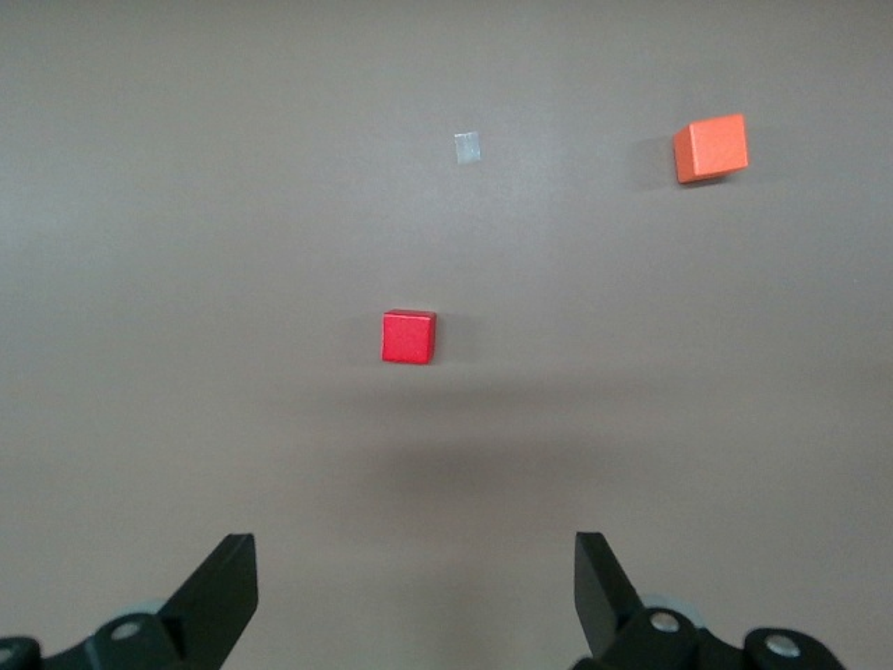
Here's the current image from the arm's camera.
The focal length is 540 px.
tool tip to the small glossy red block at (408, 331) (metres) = 0.386
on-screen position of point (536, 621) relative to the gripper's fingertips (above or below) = below
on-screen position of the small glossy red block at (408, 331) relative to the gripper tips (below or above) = above
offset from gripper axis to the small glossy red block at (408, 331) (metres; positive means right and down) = -0.033, -0.038
